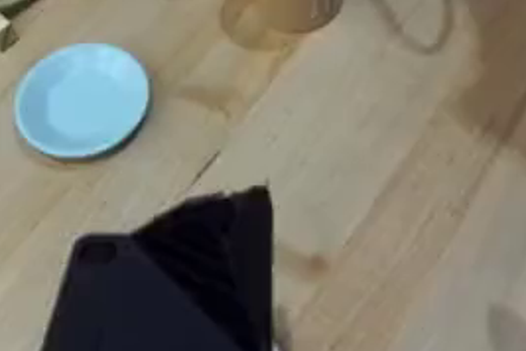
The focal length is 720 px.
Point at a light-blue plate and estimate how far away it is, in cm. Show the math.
Position in the image: (79, 107)
Endpoints: (16, 101), (148, 101)
Apparent size = 148 - 16 = 132 px
True size ≈ 7.8 cm
Distance from the camera = focal length × true size / apparent size = 720 × 7.8 / 132 = 42.5 cm
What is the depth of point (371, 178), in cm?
40.1
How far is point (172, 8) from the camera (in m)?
0.467
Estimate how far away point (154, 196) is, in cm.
40.1
